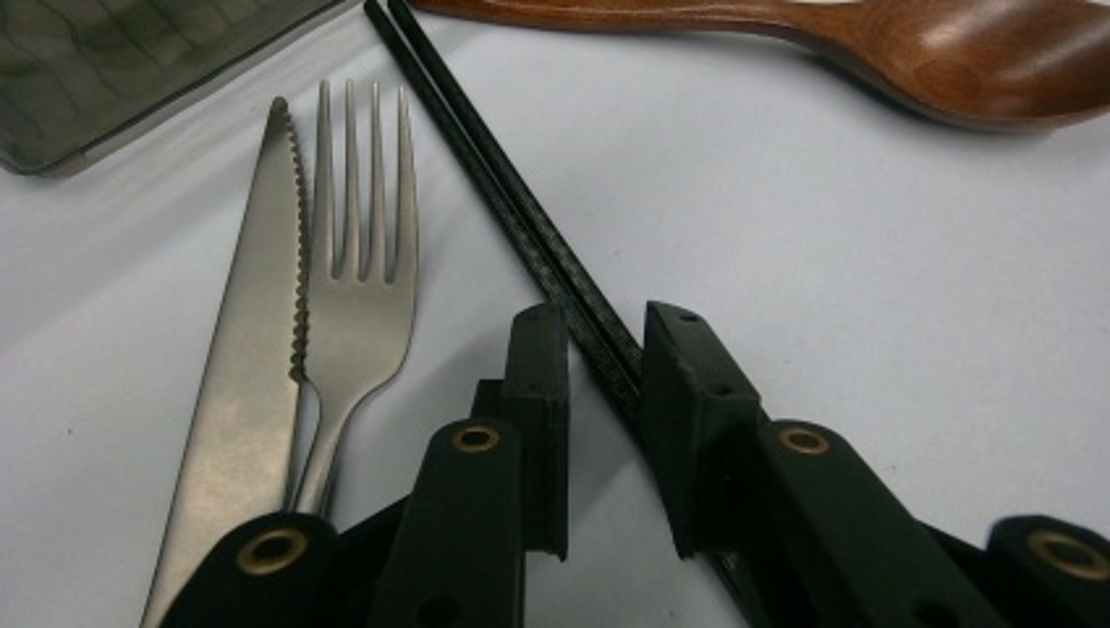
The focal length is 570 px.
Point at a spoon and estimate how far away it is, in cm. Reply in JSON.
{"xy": [996, 64], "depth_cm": 14.1}
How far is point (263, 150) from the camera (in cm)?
13.9
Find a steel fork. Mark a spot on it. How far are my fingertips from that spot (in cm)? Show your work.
Where the fingertips would meet: pixel (603, 351), depth ≈ 11.4 cm
Steel fork: pixel (359, 289), depth ≈ 12.9 cm
Ahead = object depth − fingertip depth = 12.9 − 11.4 = 1.5 cm
Right of the fingertips ≈ -5.4 cm
Down from the fingertips ≈ -1.3 cm
Straight-line distance = √(ahead² + right² + down²) = √(1.5² + (-5.4)² + (-1.3)²) = 5.8 cm
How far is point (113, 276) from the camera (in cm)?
13.3
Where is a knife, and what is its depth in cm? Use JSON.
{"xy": [234, 477], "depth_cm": 11.2}
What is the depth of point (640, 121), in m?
0.147
